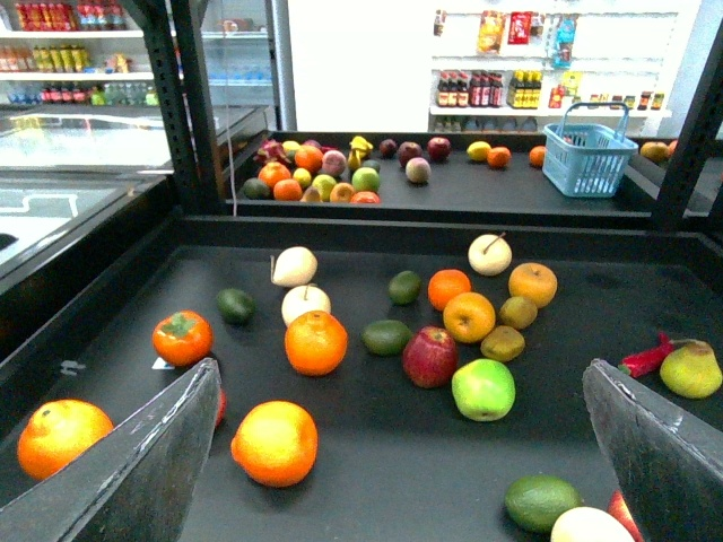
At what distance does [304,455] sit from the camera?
0.508 meters

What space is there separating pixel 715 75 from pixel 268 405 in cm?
98.3

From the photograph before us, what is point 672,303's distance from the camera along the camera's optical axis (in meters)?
0.872

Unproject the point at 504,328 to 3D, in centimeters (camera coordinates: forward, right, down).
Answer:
(73.8, 23.7, 8.5)

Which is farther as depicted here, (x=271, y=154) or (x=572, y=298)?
(x=271, y=154)

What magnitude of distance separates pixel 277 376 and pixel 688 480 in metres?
0.659

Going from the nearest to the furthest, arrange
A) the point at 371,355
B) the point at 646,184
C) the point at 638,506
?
the point at 638,506
the point at 371,355
the point at 646,184

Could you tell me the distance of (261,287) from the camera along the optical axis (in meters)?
0.917

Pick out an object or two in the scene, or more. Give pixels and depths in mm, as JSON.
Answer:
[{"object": "cream-white pear-like fruit", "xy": [296, 265], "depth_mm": 887}, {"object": "golden-yellow apple", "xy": [468, 317], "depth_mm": 738}, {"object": "bright green apple", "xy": [485, 390], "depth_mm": 586}, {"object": "red apple", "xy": [430, 357], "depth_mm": 644}, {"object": "dark green avocado", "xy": [235, 305], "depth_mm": 780}, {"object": "red-orange persimmon", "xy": [182, 335], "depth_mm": 682}]

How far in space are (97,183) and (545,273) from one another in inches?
38.53

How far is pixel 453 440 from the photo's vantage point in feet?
1.944

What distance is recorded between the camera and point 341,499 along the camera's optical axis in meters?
0.523

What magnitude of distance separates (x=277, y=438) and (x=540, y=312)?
0.564 metres

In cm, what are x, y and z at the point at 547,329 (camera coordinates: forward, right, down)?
(80.0, 33.4, 9.4)

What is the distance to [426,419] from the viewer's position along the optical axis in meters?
0.622

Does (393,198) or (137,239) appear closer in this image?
(137,239)

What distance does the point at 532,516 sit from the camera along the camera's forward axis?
47.3 centimetres

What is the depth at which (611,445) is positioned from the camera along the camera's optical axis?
91 mm
